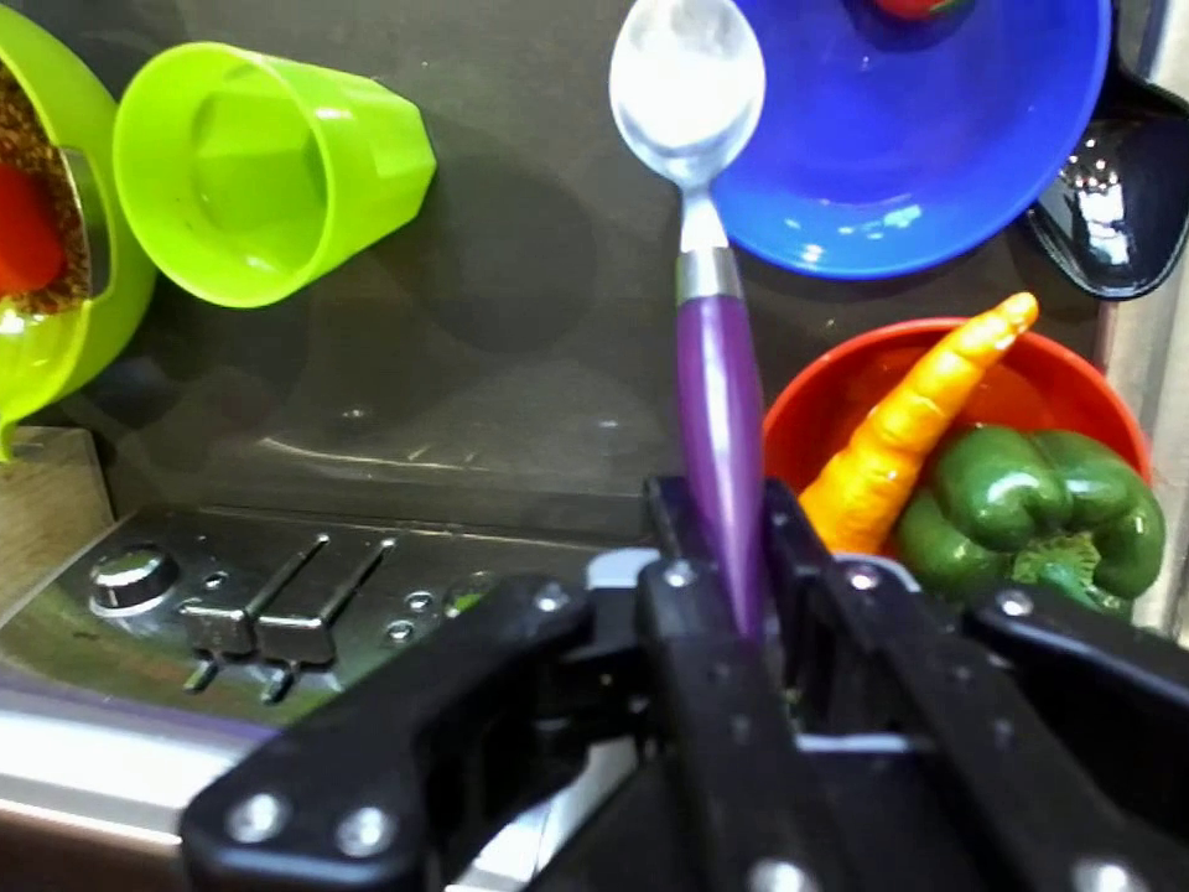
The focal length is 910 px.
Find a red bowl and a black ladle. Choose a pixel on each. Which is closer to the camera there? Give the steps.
Red bowl: at (1045, 392), depth ≈ 33.7 cm
Black ladle: at (1111, 214), depth ≈ 30.5 cm
Comparison: 30.5 < 33.7
Closer: black ladle
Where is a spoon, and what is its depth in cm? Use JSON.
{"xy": [688, 78], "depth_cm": 19.3}
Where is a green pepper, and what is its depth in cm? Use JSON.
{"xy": [1034, 509], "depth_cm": 29.2}
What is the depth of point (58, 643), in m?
0.373
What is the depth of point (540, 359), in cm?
41.7
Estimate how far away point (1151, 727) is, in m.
0.103
